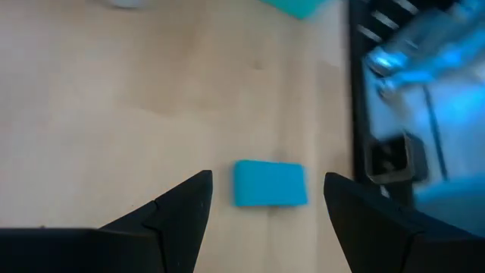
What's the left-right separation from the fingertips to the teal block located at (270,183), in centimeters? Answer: right 1.0 cm
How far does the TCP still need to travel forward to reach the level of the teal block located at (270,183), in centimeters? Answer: 8.0 cm
